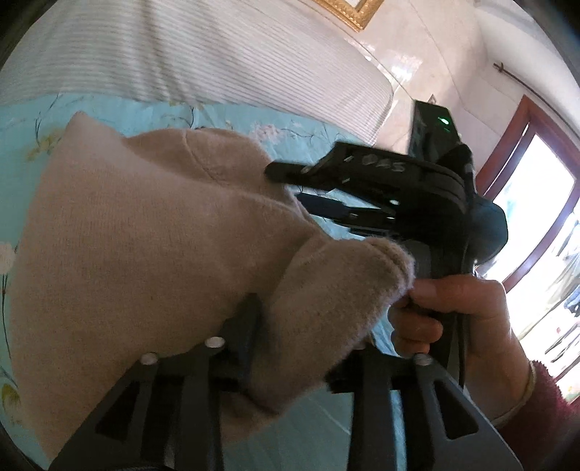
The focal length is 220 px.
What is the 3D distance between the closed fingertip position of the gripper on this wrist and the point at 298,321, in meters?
0.04

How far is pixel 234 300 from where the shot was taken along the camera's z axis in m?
0.12

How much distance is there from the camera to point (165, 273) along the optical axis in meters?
0.11

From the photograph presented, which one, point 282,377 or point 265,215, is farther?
point 265,215

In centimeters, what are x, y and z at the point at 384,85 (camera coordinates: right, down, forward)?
(37.3, -60.1, 64.3)

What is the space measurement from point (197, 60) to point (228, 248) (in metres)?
0.40

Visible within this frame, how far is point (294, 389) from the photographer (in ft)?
0.28

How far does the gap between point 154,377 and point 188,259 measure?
72 mm

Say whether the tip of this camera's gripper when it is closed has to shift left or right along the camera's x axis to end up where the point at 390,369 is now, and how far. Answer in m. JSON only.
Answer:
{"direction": "right", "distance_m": 0.040}

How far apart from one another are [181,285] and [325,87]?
0.62 meters

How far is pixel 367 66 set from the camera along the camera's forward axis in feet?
1.81

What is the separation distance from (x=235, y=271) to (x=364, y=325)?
0.08 metres

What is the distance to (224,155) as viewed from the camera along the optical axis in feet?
0.61

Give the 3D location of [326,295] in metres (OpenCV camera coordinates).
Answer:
(0.017, 0.023, 0.094)

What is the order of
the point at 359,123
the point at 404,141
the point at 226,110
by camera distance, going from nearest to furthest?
the point at 226,110 → the point at 359,123 → the point at 404,141

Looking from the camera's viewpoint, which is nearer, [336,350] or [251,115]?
[336,350]

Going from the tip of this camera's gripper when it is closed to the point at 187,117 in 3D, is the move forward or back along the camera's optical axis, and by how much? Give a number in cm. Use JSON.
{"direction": "forward", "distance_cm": 17.7}

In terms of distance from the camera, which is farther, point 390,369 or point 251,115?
point 251,115

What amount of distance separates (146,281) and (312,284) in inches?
3.50

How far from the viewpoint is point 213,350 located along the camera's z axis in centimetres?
7.7

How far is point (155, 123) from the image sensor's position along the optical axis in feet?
0.87

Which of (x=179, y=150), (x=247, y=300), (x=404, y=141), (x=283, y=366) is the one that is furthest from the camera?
(x=404, y=141)

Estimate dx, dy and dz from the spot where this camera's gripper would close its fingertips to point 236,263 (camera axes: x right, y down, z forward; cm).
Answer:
(-3.1, -2.2, 0.5)

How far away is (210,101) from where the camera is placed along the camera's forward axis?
369mm

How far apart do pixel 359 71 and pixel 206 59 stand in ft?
1.62

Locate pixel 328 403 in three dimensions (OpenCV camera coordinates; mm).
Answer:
(36, 142, 157)

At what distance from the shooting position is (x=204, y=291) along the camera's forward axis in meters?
0.12
